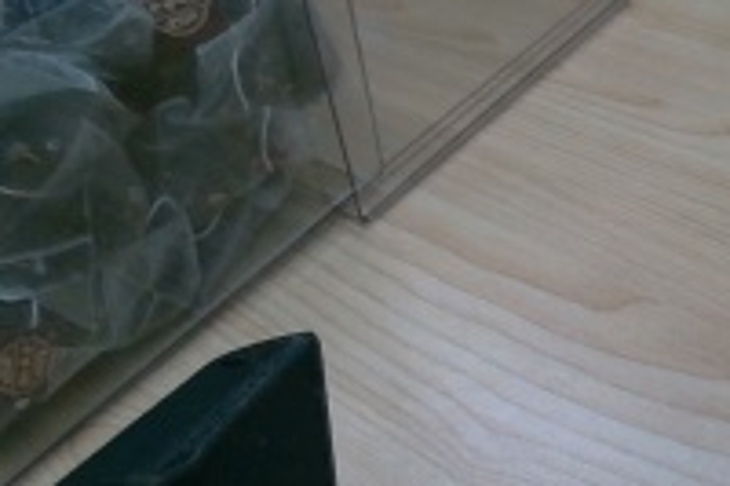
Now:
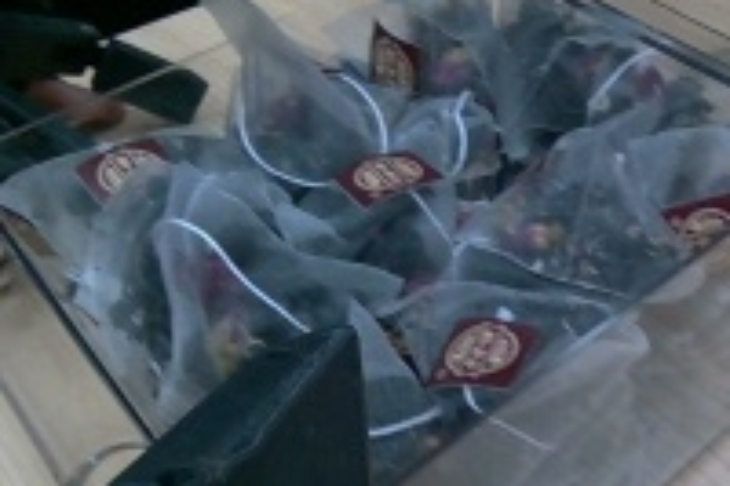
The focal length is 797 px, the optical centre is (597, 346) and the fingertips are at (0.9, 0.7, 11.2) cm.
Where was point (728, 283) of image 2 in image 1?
[202, 43]
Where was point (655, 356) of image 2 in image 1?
[150, 125]
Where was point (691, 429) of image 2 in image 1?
[271, 230]
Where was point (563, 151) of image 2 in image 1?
out of view
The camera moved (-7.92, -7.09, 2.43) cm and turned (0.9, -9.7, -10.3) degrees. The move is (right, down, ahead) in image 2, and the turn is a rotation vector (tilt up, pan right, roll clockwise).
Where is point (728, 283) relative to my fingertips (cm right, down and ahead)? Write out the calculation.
In image 1: (202, 43)
Lens distortion: small
Corrected for the turn = (202, 43) rotated by (-0.9, 9.7, 10.3) degrees = (413, 25)
Disparity in x = 413 - 728 = -315 px
Pixels from centre = 413 - 597 = -184 px
Depth = (focal length * move right - pixels from centre * move ahead) / disparity = (797 * (-7.92) - (-184) * 2.43) / (-315) = (-6312.24 - (-447.12)) / (-315) = -5865.12 / (-315) = 18.6 cm
Right of the camera = (x - centre x) * depth / focal length = (728 - 597) * 18.6 / 797 = 3.1 cm
Down from the camera = (y - centre y) * depth / focal length = (283 - 346) * 18.6 / 797 = -1.5 cm
From the fingertips = (right, down, depth) - fingertips = (3.1, -1.5, 18.6) - (0.9, 0.7, 11.2) = (2.2, -2.2, 7.4) cm
Between the fingers? no
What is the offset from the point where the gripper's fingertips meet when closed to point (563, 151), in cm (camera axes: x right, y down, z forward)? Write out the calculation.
In image 1: out of view, so can't triangulate
Depth by eye ≈ 17.3 cm
Right of the camera = (x - centre x) * depth / focal length = (563 - 597) * 17.3 / 797 = -0.7 cm
Down from the camera = (y - centre y) * depth / focal length = (151 - 346) * 17.3 / 797 = -4.2 cm
From the fingertips = (right, down, depth) - fingertips = (-0.7, -4.2, 17.3) - (0.9, 0.7, 11.2) = (-1.6, -4.9, 6.1) cm
Between the fingers? no
